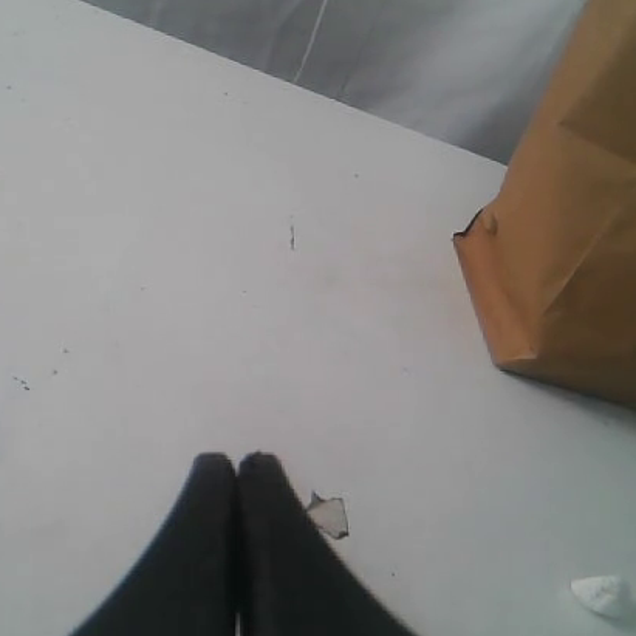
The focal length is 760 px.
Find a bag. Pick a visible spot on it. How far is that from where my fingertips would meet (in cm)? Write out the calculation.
Where the fingertips would meet: at (235, 509), depth: about 12.0 cm
Bag: at (593, 259), depth: about 39.3 cm
Forward = object depth - fingertip depth = 39.3 - 12.0 = 27.3 cm
Right of the fingertips: about 18.7 cm
Down from the fingertips: about -5.6 cm
Straight-line distance = sqrt(forward^2 + right^2 + down^2) = sqrt(27.3^2 + 18.7^2 + (-5.6)^2) = 33.6 cm
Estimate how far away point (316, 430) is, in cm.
35.7
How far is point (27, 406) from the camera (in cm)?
30.8
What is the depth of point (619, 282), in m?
0.392
